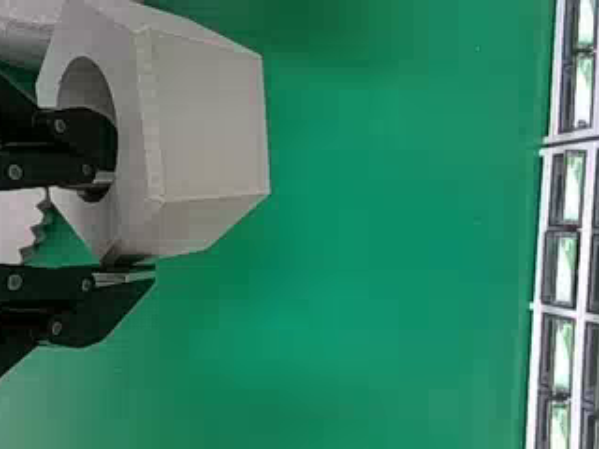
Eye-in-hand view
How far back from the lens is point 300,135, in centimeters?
Maybe 28.6 centimeters.
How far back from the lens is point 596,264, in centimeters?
Maybe 34.9 centimeters.
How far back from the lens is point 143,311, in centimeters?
Maybe 24.0 centimeters.
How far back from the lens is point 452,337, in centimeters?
Maybe 35.6 centimeters.
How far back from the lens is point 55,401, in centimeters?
Maybe 22.2 centimeters.
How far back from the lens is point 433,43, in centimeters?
Maybe 34.2 centimeters.
